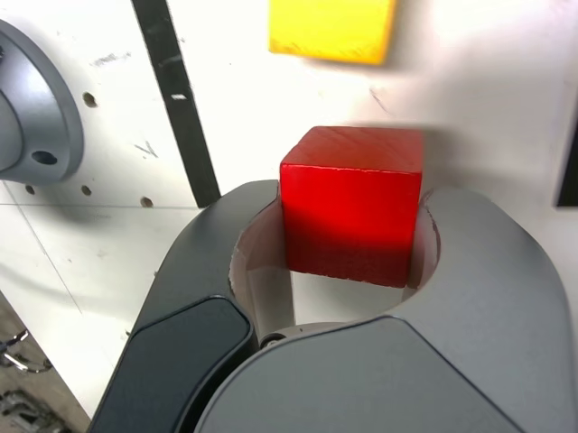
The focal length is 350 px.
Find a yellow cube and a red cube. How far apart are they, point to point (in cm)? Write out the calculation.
Yellow cube: pixel (331, 29), depth ≈ 11.3 cm
Red cube: pixel (352, 206), depth ≈ 10.3 cm
Offset across the image ≈ 5.8 cm
Depth offset = 11.3 - 10.3 = 1.0 cm
Total distance = √(offset across the image² + depth offset²) = √(5.8² + 1.0²) = 5.9 cm
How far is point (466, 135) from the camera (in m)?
0.154
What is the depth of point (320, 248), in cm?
11.2
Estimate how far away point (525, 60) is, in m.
0.134
